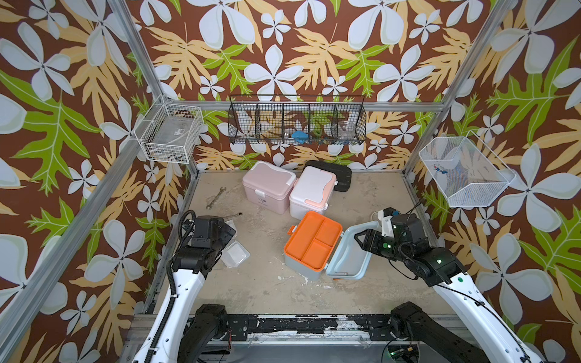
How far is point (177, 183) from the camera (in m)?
1.102
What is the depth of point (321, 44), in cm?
78.4
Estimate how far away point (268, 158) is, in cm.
119.8
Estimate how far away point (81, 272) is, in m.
0.580
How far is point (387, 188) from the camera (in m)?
1.171
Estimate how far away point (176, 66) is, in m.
0.847
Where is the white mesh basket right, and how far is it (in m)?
(466, 172), 0.842 m
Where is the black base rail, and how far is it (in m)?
(225, 327), 0.695 m
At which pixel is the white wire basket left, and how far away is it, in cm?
(171, 133), 87.1 cm
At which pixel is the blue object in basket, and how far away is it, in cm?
(300, 137), 96.0 cm
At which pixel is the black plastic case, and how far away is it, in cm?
(343, 173), 115.2 cm
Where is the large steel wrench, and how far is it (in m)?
(208, 207), 1.085 m
